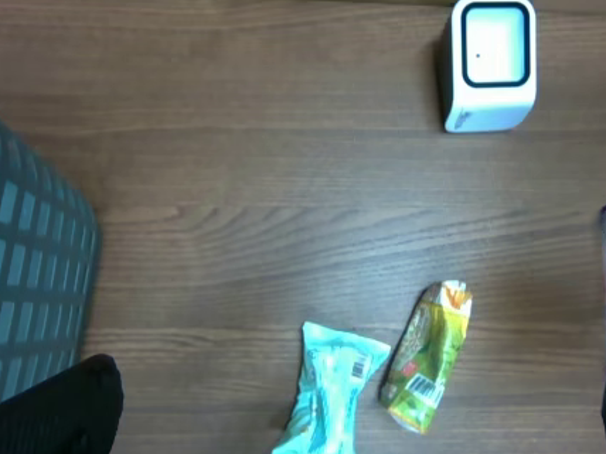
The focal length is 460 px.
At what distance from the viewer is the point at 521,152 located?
499mm

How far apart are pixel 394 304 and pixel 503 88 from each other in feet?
0.81

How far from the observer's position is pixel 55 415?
0.08 metres

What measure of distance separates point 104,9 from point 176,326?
0.37 m

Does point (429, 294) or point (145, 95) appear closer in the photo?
point (429, 294)

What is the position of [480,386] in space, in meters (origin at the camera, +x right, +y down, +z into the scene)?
(0.181, 0.162, 0.450)

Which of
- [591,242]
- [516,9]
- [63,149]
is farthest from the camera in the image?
[63,149]

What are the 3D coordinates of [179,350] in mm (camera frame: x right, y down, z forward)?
(-119, 120, 467)

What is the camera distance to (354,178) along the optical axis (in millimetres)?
497

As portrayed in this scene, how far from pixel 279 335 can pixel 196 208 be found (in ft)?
0.52

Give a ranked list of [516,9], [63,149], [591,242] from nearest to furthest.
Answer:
[516,9] < [591,242] < [63,149]

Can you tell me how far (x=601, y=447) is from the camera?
1.424 ft

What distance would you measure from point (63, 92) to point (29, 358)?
30.1cm

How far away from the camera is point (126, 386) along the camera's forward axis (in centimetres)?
46.1

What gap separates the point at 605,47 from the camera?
523mm

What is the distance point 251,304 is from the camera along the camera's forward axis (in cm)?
47.3

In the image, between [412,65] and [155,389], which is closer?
[155,389]

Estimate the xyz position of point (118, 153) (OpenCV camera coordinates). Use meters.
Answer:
(-0.193, -0.078, 0.509)

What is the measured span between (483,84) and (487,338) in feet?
0.86

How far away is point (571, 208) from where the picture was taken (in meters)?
0.48

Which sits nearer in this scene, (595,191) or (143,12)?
(595,191)

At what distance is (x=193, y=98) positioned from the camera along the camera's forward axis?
52.1 centimetres

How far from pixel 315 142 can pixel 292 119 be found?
0.04m
